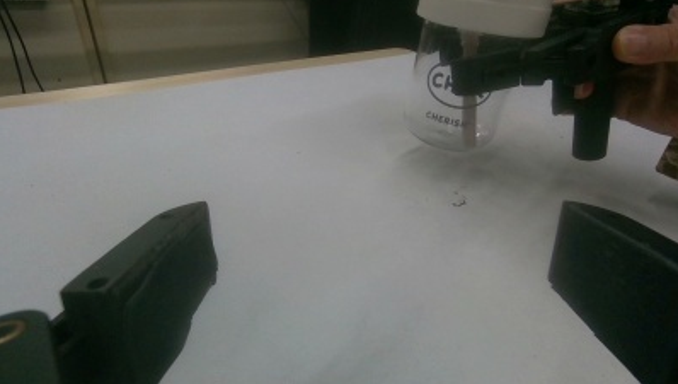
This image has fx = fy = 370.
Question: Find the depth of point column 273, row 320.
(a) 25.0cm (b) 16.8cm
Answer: (b) 16.8cm

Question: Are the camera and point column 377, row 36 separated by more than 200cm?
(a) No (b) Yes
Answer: (a) No

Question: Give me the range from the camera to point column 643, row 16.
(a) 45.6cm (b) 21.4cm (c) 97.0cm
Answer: (b) 21.4cm

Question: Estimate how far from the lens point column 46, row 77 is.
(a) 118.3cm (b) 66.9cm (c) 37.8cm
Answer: (a) 118.3cm

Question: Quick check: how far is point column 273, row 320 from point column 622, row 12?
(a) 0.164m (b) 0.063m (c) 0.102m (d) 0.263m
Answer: (d) 0.263m

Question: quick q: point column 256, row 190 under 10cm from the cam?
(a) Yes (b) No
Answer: (b) No

